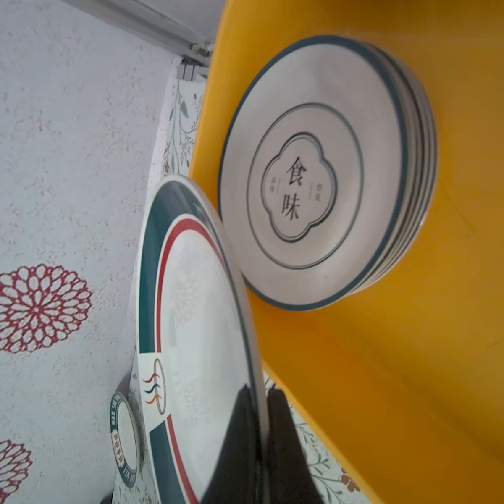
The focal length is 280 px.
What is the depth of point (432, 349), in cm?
18.3
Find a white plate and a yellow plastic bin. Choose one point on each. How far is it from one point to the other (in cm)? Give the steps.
White plate: pixel (317, 123), depth ≈ 20.0 cm
Yellow plastic bin: pixel (476, 382), depth ≈ 16.6 cm
Gap across the image ≈ 18.0 cm
Depth gap = 20.0 - 16.6 = 3.4 cm
Distance = √(gap across the image² + depth gap²) = √(18.0² + 3.4²) = 18.3 cm
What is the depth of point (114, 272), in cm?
56.2
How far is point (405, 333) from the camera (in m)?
0.20
